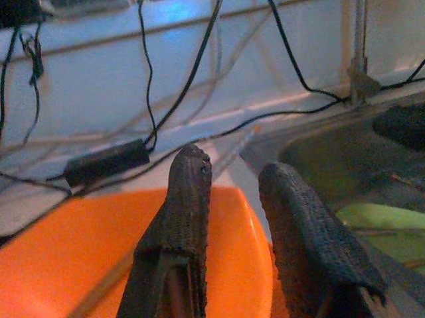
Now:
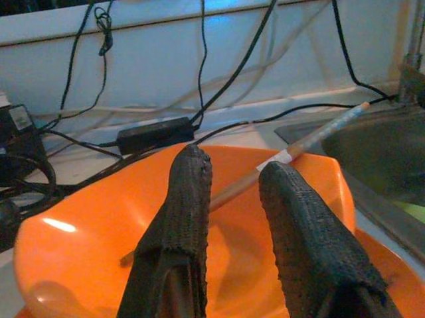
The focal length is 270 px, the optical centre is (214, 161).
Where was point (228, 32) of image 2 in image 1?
[173, 47]
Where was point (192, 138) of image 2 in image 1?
[148, 162]
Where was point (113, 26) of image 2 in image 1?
[44, 51]
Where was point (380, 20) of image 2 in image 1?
[324, 25]
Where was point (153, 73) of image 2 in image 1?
[97, 96]
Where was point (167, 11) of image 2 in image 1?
[104, 31]
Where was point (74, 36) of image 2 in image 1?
[2, 65]
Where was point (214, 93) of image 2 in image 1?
[166, 111]
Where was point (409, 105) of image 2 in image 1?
[362, 106]
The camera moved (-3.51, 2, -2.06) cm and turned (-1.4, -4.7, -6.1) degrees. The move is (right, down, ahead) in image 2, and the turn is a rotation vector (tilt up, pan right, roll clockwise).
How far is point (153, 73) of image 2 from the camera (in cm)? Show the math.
Match in image 1: (97, 96)
Lens distortion: small
Without the rotation = (97, 96) rotated by (1.4, 4.7, 6.1) degrees = (129, 80)
Shift in x = 129 - 153 = -24 px
Pixels from centre = 129 - 214 = -85 px
Depth = (focal length · move right - pixels from centre · move ahead) / shift = (270 · (-3.51) - (-85) · (-2.06)) / (-24) = (-947.7 - 175.1) / (-24) = -1122.8 / (-24) = 46.8 cm
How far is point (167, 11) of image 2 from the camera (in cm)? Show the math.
Match in image 1: (104, 31)
Lens distortion: small
Without the rotation = (104, 31) rotated by (1.4, 4.7, 6.1) degrees = (142, 17)
Shift in x = 142 - 167 = -25 px
Pixels from centre = 142 - 214 = -72 px
Depth = (focal length · move right - pixels from centre · move ahead) / shift = (270 · (-3.51) - (-72) · (-2.06)) / (-25) = (-947.7 - 148.32) / (-25) = -1096.02 / (-25) = 43.8 cm
